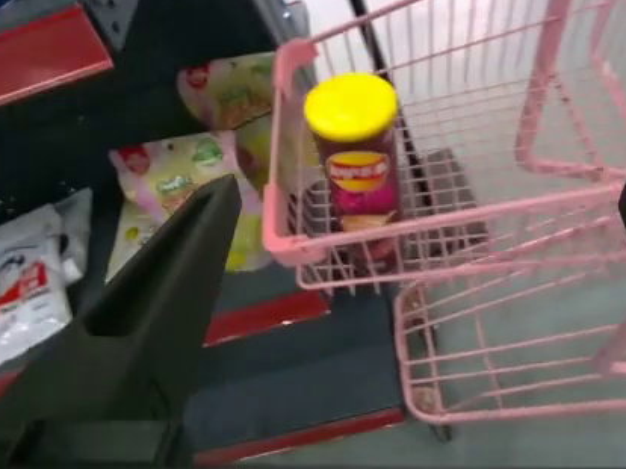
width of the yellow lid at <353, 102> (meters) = 0.067
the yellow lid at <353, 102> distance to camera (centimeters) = 37.1
